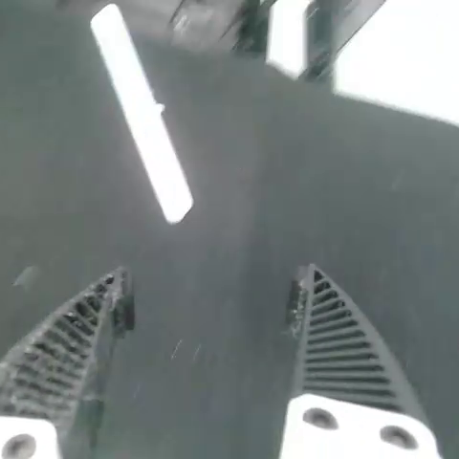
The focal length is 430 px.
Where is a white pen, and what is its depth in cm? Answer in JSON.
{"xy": [142, 115], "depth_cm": 26.6}
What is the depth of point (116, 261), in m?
0.239
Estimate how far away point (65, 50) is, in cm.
26.8
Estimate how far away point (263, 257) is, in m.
0.254
